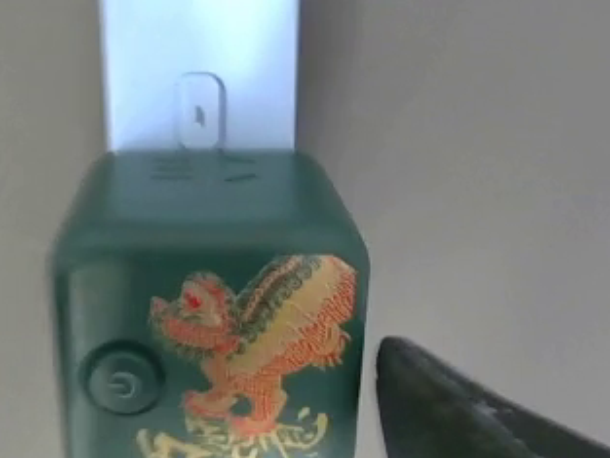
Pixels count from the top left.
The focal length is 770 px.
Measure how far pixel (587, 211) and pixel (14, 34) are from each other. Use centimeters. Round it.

approx. 17 centimeters

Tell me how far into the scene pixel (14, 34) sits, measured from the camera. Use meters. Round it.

approx. 0.19 meters

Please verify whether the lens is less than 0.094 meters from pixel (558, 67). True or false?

false

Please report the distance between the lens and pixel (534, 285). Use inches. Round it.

approx. 9 inches

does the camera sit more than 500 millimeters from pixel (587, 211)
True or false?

false

